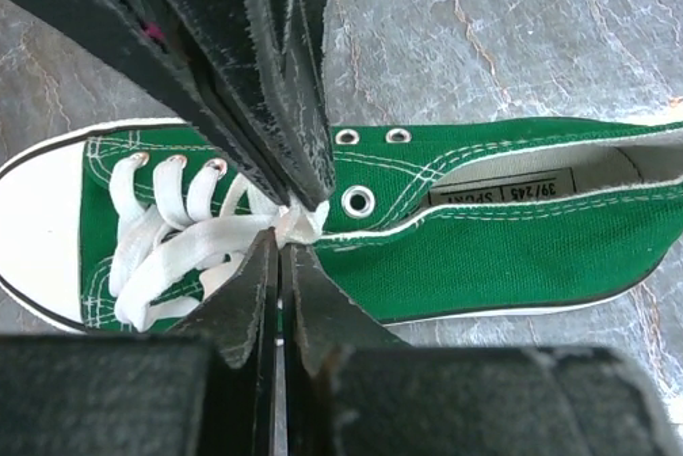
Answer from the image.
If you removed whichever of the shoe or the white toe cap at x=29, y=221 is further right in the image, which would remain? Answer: The white toe cap.
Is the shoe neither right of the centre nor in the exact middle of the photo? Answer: No.
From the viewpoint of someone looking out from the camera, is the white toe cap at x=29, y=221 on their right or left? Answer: Left.
